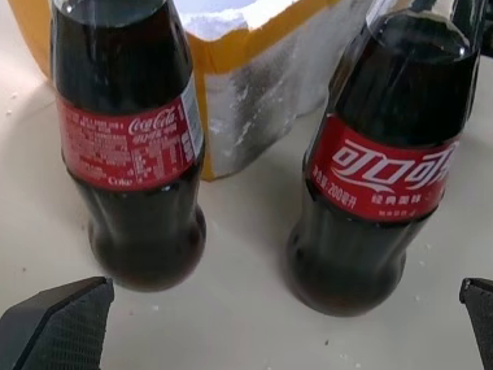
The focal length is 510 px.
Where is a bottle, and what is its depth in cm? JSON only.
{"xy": [121, 59], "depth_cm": 14.8}
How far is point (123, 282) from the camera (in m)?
0.24
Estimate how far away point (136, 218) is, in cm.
19.7
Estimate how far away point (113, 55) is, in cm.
14.7
